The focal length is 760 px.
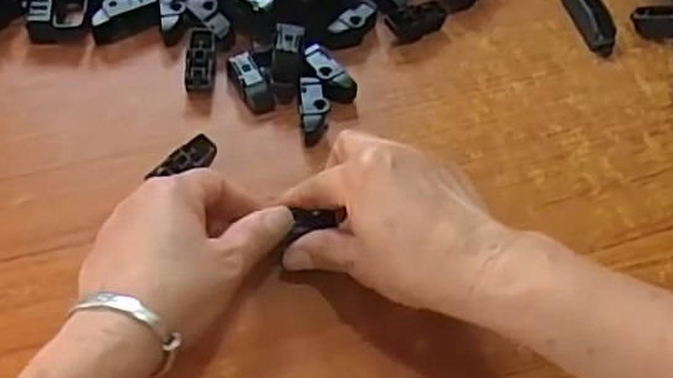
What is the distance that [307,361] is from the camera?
0.412m

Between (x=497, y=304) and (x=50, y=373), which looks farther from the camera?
(x=497, y=304)

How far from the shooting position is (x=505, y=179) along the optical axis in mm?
486

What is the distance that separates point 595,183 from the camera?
48.7cm

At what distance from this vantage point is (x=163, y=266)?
343 mm

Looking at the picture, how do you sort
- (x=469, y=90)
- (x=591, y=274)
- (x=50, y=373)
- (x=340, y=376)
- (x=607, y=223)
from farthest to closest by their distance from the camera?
(x=469, y=90) → (x=607, y=223) → (x=340, y=376) → (x=591, y=274) → (x=50, y=373)

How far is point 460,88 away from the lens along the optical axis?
1.727ft

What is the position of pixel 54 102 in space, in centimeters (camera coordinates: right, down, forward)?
(-18.8, -5.8, 49.9)

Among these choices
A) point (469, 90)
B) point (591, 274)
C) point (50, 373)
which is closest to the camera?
point (50, 373)

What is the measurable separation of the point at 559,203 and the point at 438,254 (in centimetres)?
16.1

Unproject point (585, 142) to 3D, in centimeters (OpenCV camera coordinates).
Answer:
(16.4, -3.1, 50.5)

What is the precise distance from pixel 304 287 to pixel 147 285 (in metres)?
0.119

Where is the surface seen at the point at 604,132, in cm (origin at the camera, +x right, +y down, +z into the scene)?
(17.8, -3.8, 51.0)

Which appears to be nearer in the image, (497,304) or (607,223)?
(497,304)

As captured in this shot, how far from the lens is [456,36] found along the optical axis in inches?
21.75

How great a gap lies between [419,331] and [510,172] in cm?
13.1

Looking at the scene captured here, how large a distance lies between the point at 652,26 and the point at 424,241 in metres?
0.311

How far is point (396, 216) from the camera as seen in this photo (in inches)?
14.10

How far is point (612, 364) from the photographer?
0.315 metres

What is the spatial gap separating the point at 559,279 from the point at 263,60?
0.866 ft

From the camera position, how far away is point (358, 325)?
0.424m

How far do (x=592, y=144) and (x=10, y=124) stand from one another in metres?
0.381

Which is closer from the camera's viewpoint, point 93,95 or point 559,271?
point 559,271
